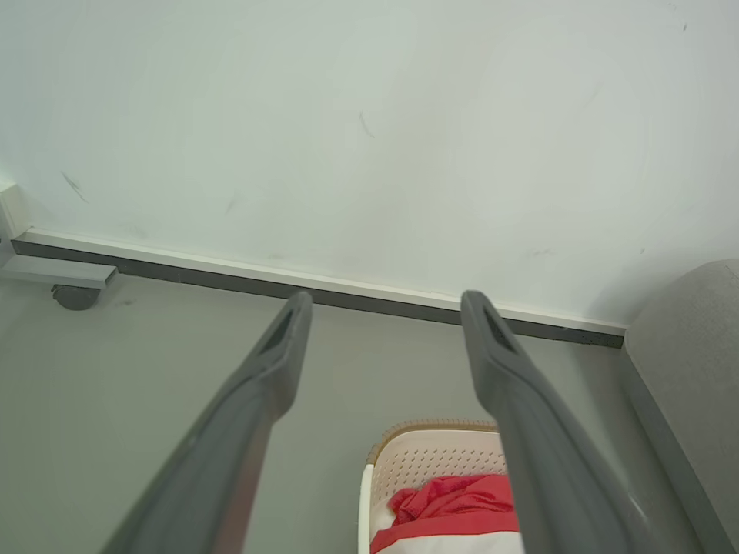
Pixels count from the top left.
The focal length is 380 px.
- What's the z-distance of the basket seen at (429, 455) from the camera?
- 452 mm
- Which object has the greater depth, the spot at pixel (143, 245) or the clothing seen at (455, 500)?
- the spot at pixel (143, 245)
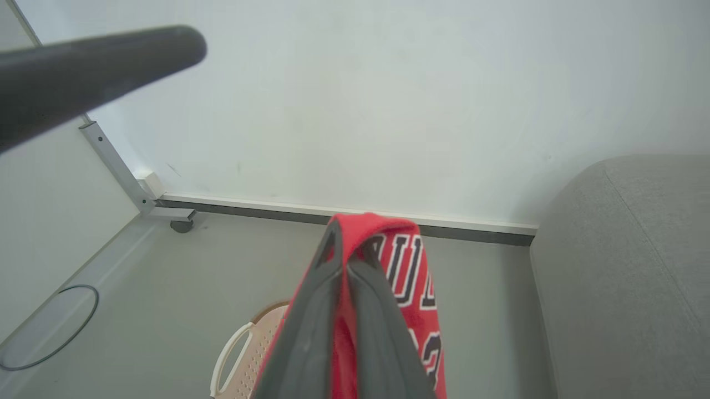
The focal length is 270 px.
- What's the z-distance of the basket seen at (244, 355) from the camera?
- 418 mm
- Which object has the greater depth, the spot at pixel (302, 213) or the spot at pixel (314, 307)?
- the spot at pixel (302, 213)
